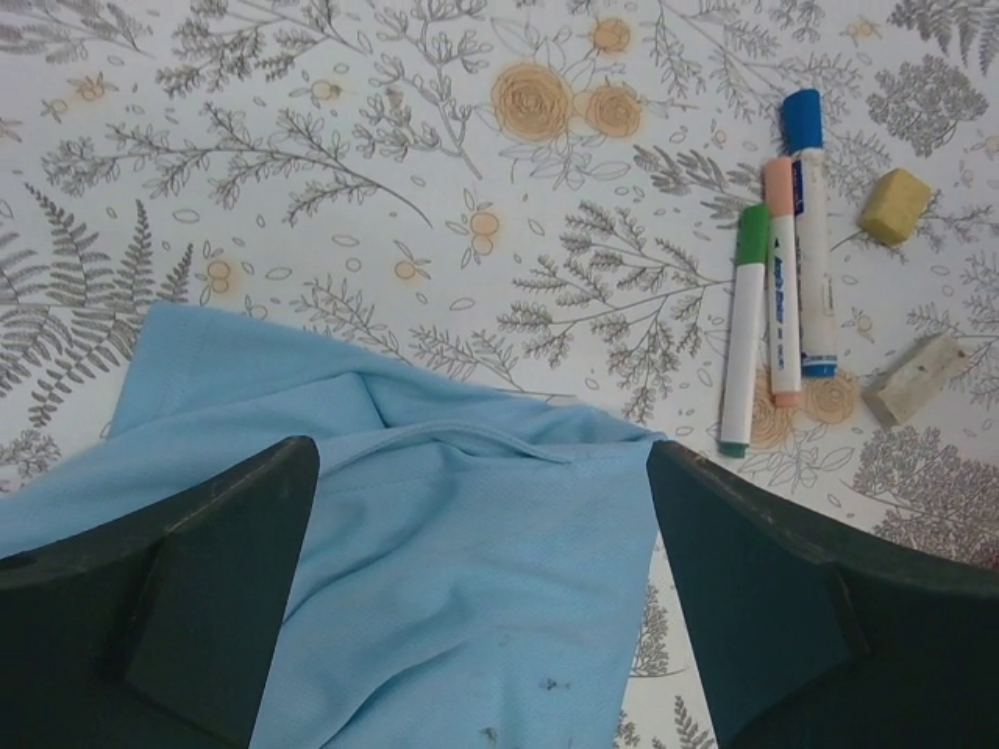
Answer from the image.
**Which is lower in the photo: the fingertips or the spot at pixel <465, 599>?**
the spot at pixel <465, 599>

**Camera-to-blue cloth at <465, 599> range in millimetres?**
245

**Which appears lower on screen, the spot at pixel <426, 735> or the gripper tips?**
the spot at pixel <426, 735>

